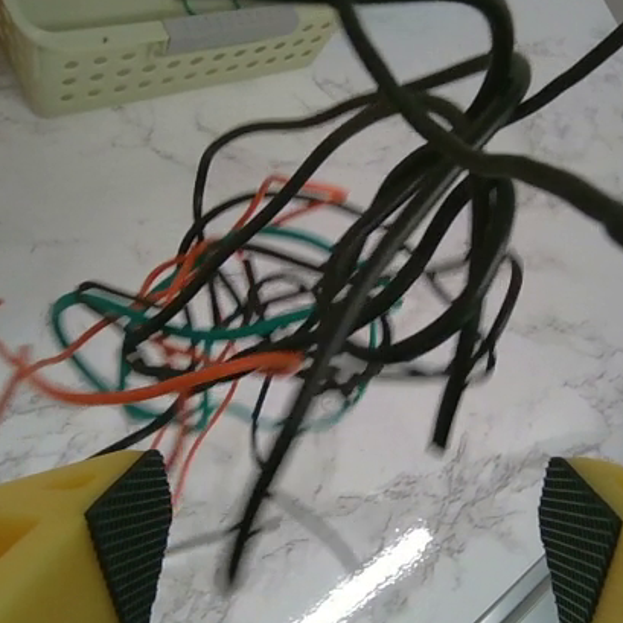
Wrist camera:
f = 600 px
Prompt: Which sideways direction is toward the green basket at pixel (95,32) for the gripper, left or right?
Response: Left.

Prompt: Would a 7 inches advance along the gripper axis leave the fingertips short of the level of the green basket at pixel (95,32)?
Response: Yep.

